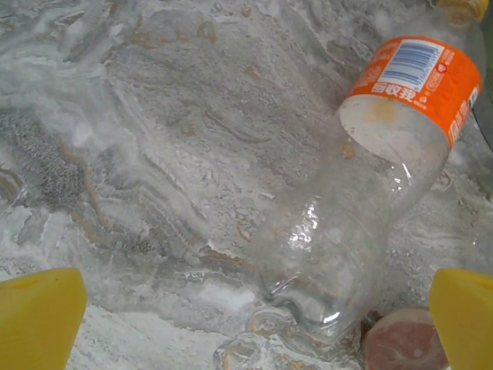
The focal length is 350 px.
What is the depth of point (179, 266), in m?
0.213
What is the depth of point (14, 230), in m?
0.200
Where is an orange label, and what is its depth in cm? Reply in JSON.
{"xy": [423, 73], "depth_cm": 19.3}
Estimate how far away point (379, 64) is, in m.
0.210
